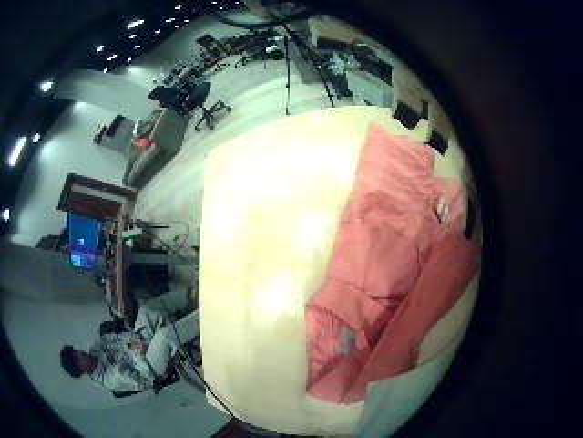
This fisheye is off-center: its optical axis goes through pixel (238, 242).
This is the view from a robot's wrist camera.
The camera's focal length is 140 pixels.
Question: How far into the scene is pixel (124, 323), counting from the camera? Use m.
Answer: approximately 1.194 meters

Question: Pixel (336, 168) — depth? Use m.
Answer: approximately 0.172 meters

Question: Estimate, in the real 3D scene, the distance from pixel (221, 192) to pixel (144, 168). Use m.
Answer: approximately 3.349 meters

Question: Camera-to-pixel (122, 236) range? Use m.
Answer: approximately 0.674 meters

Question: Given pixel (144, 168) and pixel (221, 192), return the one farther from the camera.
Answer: pixel (144, 168)

